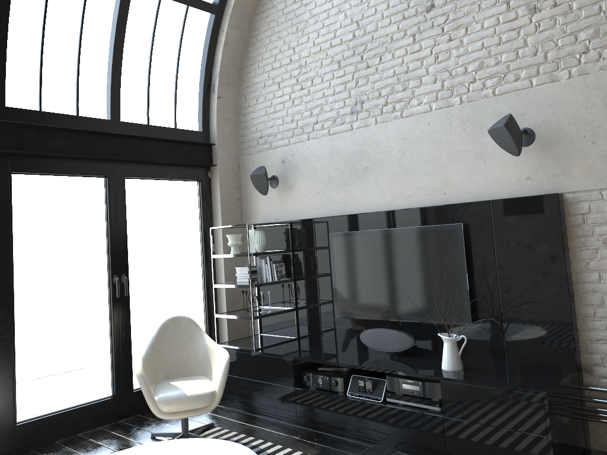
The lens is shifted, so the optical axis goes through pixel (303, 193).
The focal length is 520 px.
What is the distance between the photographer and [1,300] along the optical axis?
4.15 metres

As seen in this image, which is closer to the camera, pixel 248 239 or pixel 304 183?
pixel 248 239

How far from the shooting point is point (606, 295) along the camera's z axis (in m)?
3.47

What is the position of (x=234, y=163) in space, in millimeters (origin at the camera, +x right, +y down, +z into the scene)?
(-779, -341, 5916)

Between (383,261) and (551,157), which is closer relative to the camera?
(551,157)

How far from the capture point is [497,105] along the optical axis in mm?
3970

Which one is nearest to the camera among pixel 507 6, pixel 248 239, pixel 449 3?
pixel 507 6

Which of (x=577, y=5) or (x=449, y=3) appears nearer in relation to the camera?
(x=577, y=5)

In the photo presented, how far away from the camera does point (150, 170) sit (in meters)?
5.26

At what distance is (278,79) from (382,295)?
2.54 m

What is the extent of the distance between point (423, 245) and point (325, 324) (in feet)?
4.42

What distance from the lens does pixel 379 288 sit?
4.48m

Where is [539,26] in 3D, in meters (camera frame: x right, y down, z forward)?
(1.70, -1.20, 3.78)

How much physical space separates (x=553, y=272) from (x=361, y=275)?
158cm

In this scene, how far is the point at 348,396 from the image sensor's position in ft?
13.3

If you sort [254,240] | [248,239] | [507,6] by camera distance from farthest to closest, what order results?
[254,240], [248,239], [507,6]

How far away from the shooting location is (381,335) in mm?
4240

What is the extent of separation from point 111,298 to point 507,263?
3432 mm

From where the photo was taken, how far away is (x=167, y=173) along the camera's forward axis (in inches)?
213

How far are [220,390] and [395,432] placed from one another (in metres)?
1.31

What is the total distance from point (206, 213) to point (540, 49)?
11.8 feet

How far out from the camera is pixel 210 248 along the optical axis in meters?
5.71

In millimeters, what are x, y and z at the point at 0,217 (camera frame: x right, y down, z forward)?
(-2434, 195, 4210)
